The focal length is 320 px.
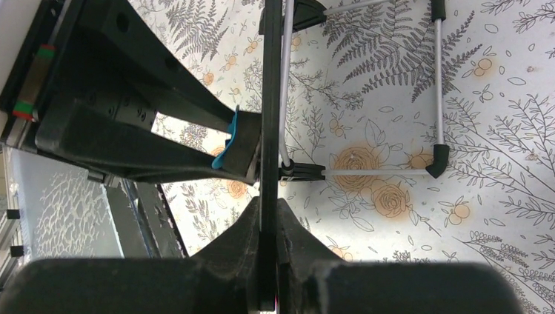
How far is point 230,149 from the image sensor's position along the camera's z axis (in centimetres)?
18.2

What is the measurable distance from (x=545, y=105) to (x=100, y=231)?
59.0 centimetres

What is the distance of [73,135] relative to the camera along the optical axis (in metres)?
0.122

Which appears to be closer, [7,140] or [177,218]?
[7,140]

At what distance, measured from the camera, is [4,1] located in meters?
0.112

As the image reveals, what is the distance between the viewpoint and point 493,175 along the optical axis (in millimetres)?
226

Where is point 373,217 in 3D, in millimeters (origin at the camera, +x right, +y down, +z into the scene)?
(81, 51, 270)

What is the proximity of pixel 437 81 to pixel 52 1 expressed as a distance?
25.0cm

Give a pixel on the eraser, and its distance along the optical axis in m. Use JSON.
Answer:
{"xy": [233, 144], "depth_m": 0.181}

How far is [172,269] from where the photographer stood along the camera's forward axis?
3.2 centimetres

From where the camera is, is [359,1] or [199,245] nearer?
[359,1]

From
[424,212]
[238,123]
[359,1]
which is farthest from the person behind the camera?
[359,1]

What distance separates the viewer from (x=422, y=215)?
248 mm

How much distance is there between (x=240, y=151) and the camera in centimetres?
17.9

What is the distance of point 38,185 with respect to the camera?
730mm

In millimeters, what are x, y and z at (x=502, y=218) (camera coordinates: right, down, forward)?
(153, 42, 220)

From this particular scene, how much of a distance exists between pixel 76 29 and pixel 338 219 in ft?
0.772

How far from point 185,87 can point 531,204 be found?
23.0 cm
